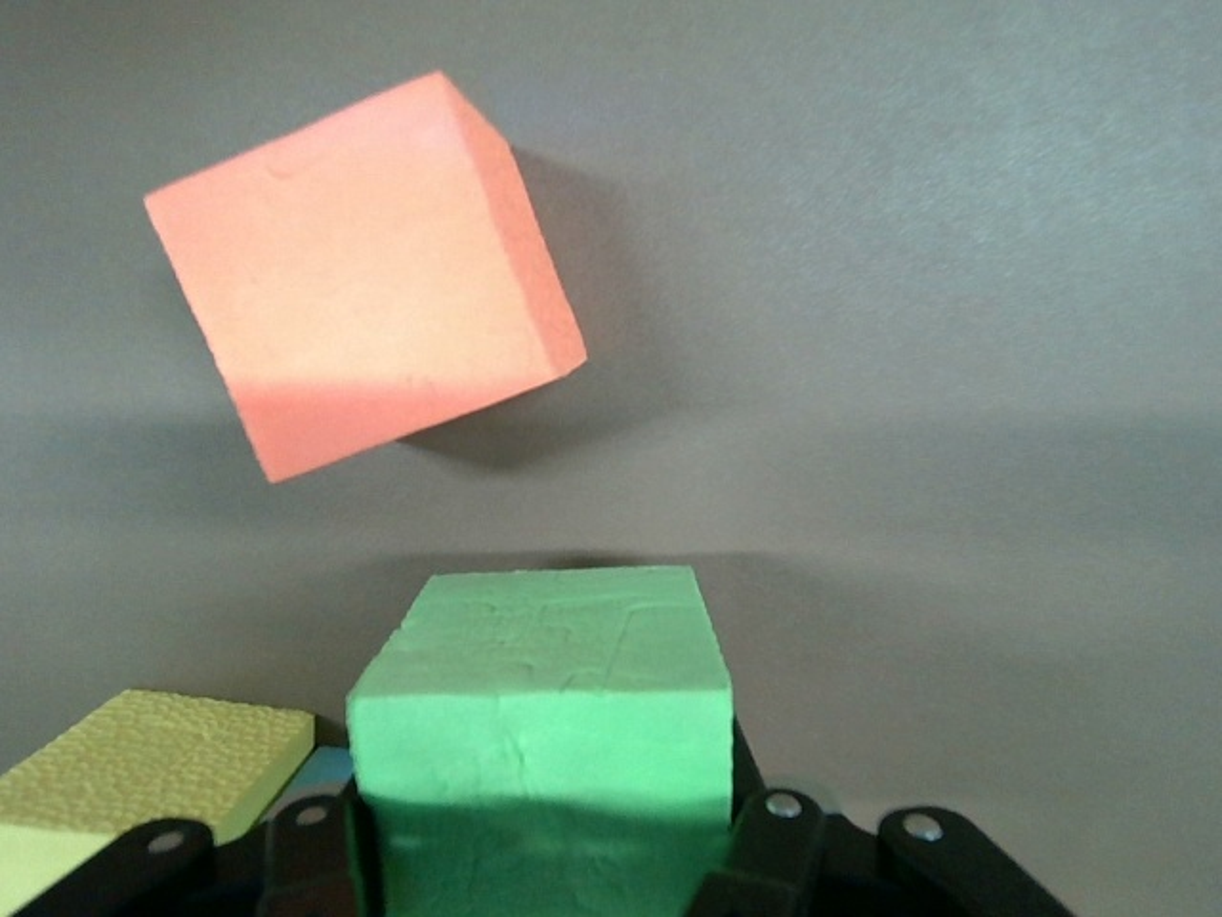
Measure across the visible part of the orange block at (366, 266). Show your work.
Physical size ≈ 5.7 cm
Opposite edges: (306, 127), (434, 423)
Apparent size = √((434 - 306)² + (423 - 127)²) = 322 px
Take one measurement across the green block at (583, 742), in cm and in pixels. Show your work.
Physical size ≈ 5.6 cm
Opposite edges: (352, 742), (730, 742)
Apparent size = 730 - 352 = 378 px
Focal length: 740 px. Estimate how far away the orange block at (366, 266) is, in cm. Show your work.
Distance = focal length × physical size / apparent size = 740 × 5.7 / 322 = 13.1 cm
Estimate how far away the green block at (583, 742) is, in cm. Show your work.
Distance = focal length × physical size / apparent size = 740 × 5.6 / 378 = 11.0 cm
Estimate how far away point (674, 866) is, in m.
0.110
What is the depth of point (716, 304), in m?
0.191
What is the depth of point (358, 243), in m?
0.134
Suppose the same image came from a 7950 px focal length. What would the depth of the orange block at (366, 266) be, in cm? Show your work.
Distance = focal length × physical size / apparent size = 7950 × 5.7 / 322 = 140.7 cm
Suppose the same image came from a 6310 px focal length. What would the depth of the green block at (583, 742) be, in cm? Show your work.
Distance = focal length × physical size / apparent size = 6310 × 5.6 / 378 = 93.5 cm
